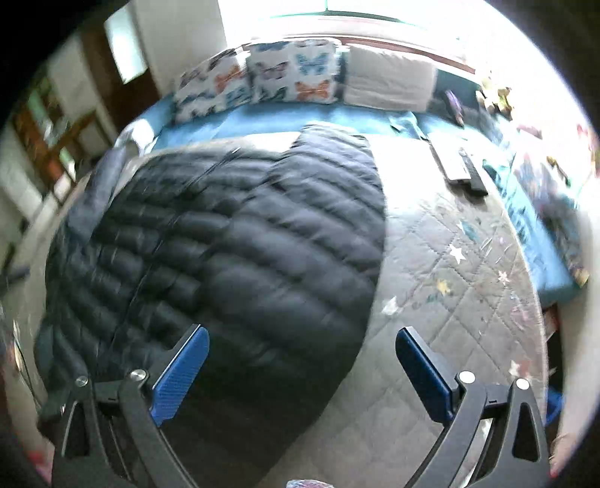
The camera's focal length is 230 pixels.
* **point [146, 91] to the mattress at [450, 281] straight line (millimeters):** 2507
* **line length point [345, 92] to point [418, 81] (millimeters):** 507
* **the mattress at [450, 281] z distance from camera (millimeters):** 206
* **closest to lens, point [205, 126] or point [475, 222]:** point [475, 222]
